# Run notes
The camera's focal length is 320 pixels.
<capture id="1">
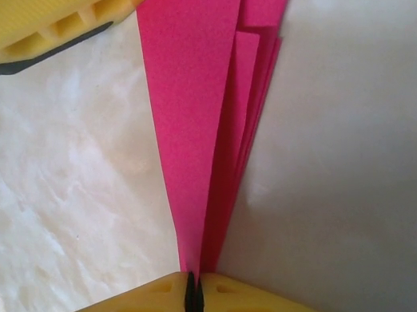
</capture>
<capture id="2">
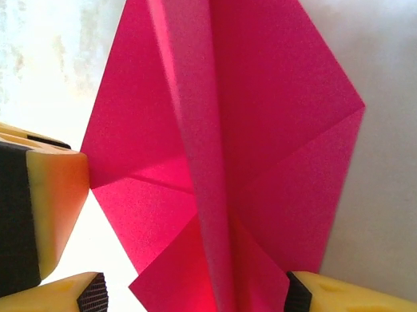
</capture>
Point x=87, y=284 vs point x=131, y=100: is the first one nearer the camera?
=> yes
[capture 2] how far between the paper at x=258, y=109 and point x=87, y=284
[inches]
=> 2.6 inches
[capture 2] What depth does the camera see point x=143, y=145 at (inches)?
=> 4.3 inches
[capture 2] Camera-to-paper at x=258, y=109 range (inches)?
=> 3.7 inches
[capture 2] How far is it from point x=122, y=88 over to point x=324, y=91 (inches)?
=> 2.6 inches
